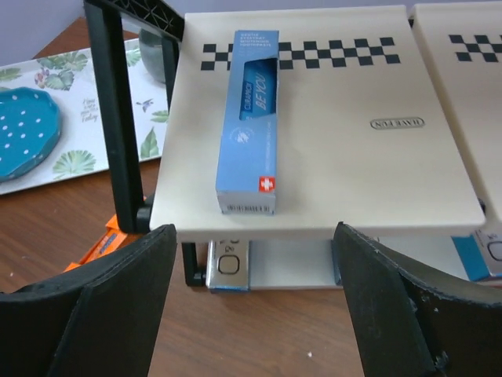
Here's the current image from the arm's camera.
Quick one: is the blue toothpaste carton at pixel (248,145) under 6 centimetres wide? Yes.
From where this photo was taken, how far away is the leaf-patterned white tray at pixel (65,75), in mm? 606 millimetres.
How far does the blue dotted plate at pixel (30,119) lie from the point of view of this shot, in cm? 54.0 centimetres.
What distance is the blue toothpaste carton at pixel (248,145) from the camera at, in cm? 20.0 centimetres.
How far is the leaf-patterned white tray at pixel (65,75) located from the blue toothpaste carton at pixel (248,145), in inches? 23.2 inches.
